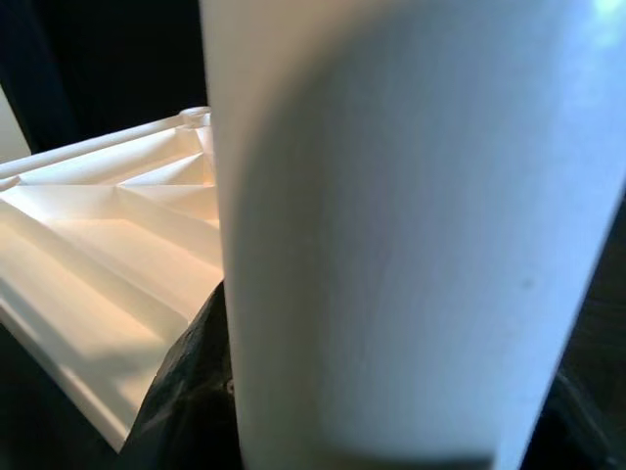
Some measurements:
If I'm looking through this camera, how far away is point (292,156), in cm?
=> 5.0 centimetres
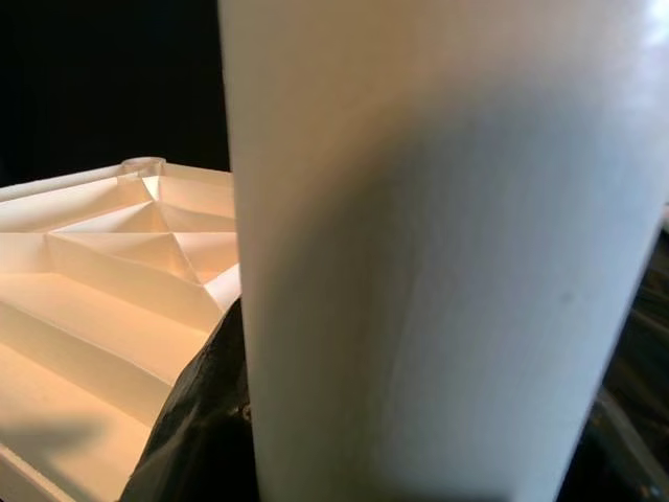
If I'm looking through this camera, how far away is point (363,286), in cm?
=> 5.0 centimetres
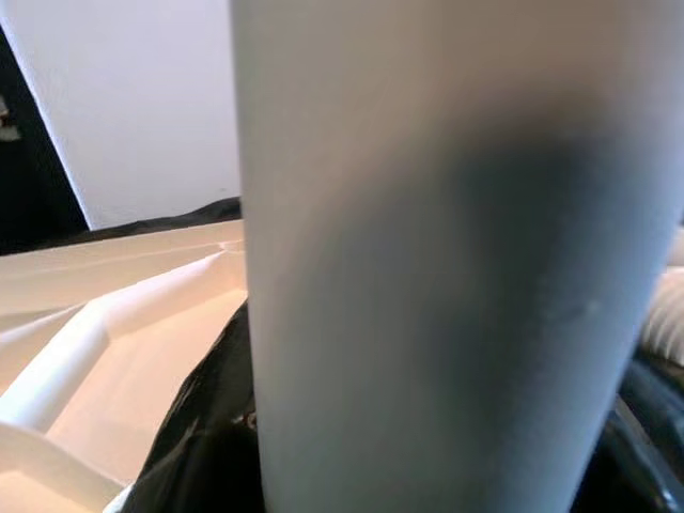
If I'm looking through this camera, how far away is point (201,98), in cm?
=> 55.4 centimetres
